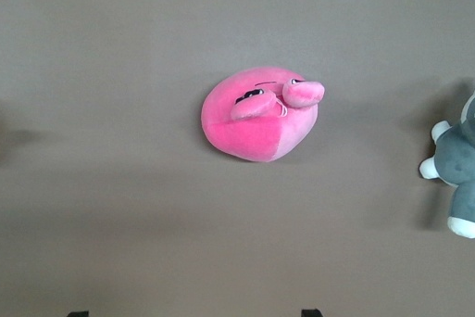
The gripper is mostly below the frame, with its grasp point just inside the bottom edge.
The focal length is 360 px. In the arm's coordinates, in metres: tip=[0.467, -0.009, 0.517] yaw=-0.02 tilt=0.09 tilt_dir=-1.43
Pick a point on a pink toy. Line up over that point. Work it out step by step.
Pink toy: pixel (258, 114)
Spot straight below the gripper: (207, 160)
Gap right in the picture ≈ 0.075 m
Gap up in the picture ≈ 0.085 m
Picture right, in the arm's axes = (cos(yaw), sin(yaw)) = (cos(-0.02), sin(-0.02)) = (1.000, -0.020)
Picture up, in the arm's axes = (-sin(yaw), cos(yaw)) = (0.020, 1.000)
Move = gap right · picture right + gap up · picture up = 0.075 · (1.000, -0.020) + 0.085 · (0.020, 1.000) = (0.077, 0.084) m
New position = tip + move = (0.467, -0.009) + (0.077, 0.084) = (0.544, 0.075) m
Distance to move = √(0.077² + 0.084²) = 0.114 m
Lined up before moving (within 0.02 m)? 0.114 ≥ 0.02, so no
